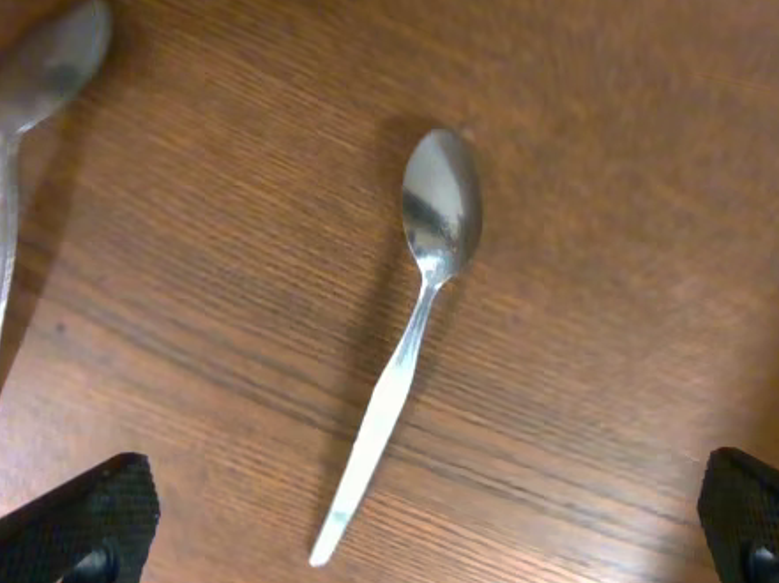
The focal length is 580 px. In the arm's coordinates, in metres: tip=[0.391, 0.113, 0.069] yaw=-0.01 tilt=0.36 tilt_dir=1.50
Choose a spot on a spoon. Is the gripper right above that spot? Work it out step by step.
Spoon: at (438, 225)
Going straight down, the gripper lands at: (422, 364)
Error right in the image ≈ 0.005 m
Error up in the image ≈ 0.042 m
Image right, in the arm's axes = (cos(yaw), sin(yaw)) = (cos(-0.01), sin(-0.01)) = (1.000, -0.010)
Image up, in the arm's axes = (-sin(yaw), cos(yaw)) = (0.010, 1.000)
Move = error right · image right + error up · image up = 0.005 · (1.000, -0.010) + 0.042 · (0.010, 1.000) = (0.005, 0.042) m
New position = tip + move = (0.391, 0.113) + (0.005, 0.042) = (0.396, 0.155) m
Length of the move = √(0.005² + 0.042²) = 0.042 m
Lined up (within 0.02 m)? 0.042 ≥ 0.02, so no
